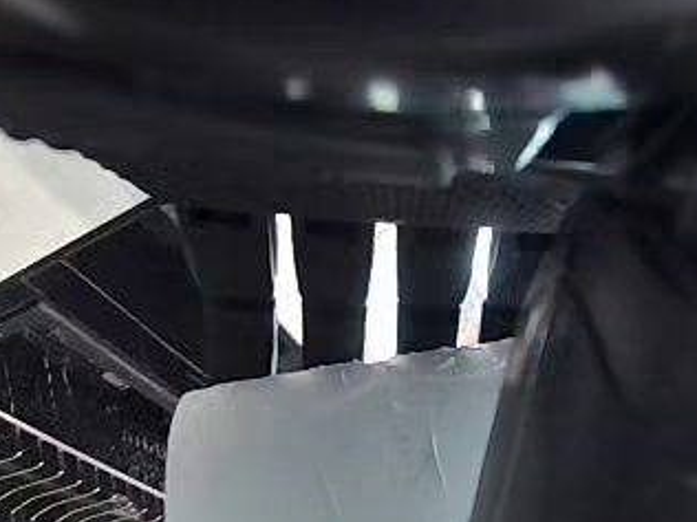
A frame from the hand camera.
- Which has the larger distance to the camera, the spot at <331, 377> or the spot at <495, 159>?
= spot at <331, 377>
- i need the depth for the spot at <334, 203>
In centimeters, please. A rough figure will do.
= 9
- The spot at <409, 507> is how far from the camera, in centimeters? A rough figure will do.
= 10
- At what distance from the camera does the spot at <603, 159> appear, in centimeters? A rough figure will do.
= 6
- How far apart are the spot at <501, 419> and the spot at <409, 507> in real space, point to point, in centimeters? A rough figure will do.
= 4
- Okay, the spot at <54, 168> versus the spot at <501, 419>: which one's closer to the camera?
= spot at <501, 419>
